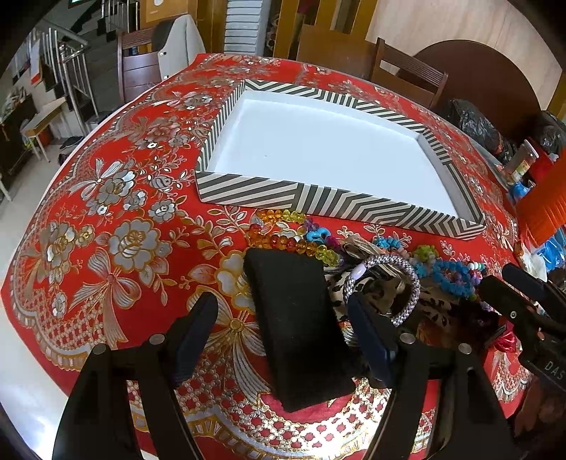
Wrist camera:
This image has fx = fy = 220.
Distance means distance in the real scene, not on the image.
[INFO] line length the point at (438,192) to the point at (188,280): 322 millimetres
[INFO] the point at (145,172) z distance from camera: 190 millimetres
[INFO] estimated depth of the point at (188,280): 143 millimetres
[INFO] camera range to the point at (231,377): 115 millimetres
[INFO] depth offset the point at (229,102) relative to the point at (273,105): -65 millimetres
